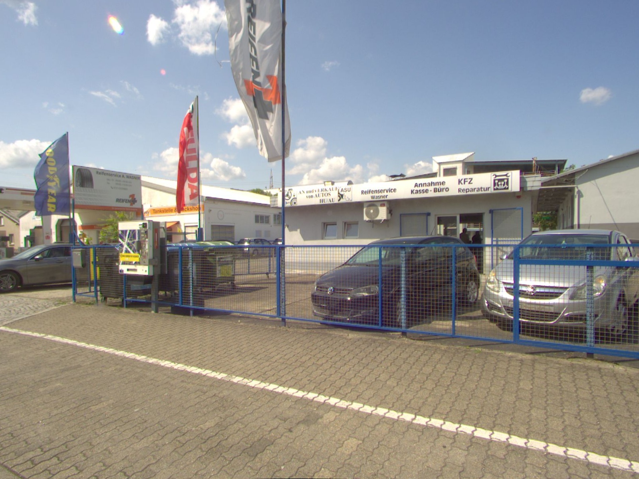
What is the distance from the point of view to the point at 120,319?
685cm

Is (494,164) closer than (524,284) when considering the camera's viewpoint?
No

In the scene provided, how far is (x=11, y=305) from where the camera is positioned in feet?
28.4

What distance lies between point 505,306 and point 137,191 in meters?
9.47

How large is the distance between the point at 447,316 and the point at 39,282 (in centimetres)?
1204

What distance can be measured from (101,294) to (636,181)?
32369 millimetres

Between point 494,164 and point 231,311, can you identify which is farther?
point 494,164

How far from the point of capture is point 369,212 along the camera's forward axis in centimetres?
1489

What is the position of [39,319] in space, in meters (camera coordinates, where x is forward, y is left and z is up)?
(7.14, 5.33, -1.46)

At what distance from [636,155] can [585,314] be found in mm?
29050

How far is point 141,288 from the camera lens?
803 cm

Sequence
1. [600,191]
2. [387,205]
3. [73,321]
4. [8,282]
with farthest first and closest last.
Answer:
[600,191] > [387,205] > [8,282] > [73,321]

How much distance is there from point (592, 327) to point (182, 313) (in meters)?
6.61

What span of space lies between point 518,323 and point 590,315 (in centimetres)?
92

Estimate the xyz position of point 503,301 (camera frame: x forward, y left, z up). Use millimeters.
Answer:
(5131, -2335, -769)

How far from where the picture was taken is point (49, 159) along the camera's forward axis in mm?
16270

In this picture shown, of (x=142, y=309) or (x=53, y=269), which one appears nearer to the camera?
(x=142, y=309)

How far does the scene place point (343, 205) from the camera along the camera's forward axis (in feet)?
52.7

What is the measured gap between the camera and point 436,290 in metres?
5.10

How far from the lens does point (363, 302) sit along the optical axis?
5.99 metres

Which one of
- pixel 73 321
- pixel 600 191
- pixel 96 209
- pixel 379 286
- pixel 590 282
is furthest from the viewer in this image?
pixel 600 191

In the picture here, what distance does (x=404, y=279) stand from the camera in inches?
210

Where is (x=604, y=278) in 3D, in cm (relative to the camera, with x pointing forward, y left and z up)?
(435, -303, -41)
